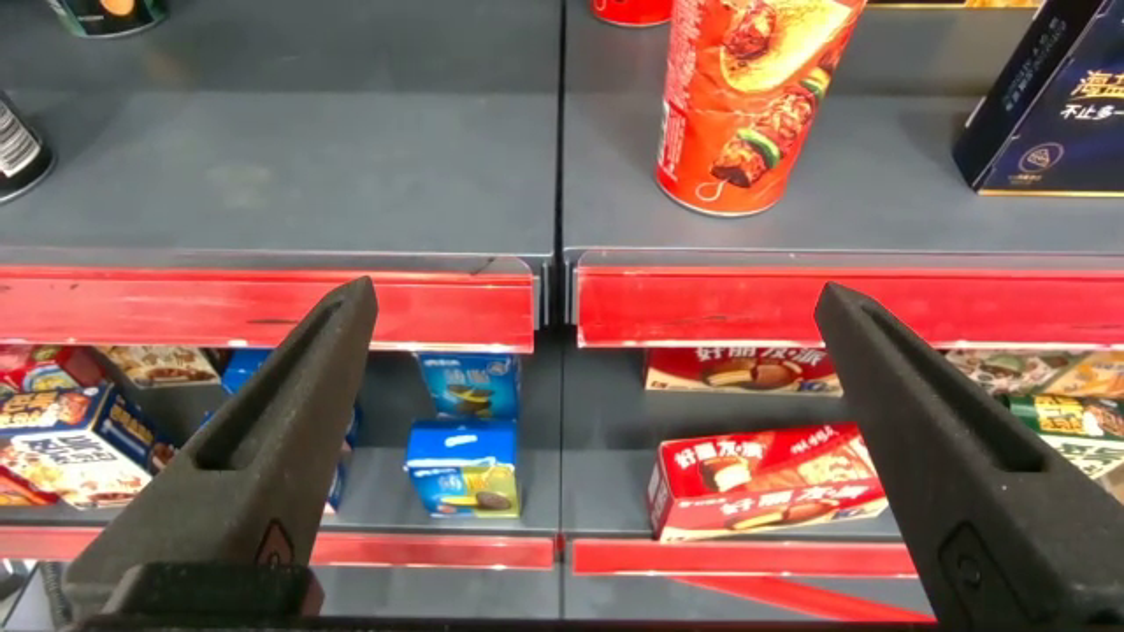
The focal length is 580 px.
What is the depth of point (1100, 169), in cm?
26.9
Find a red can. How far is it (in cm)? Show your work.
Position in the image: (747, 97)
Opposite edges: (662, 96), (818, 110)
Size in the image = sqrt((818 - 662)^2 + (110 - 96)^2) = 157 px
Real size: about 6.6 cm
Depth = focal length * real size / size in the image = 580 * 6.6 / 157 = 24.4 cm
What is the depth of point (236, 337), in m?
0.282
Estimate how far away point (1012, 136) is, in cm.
26.1
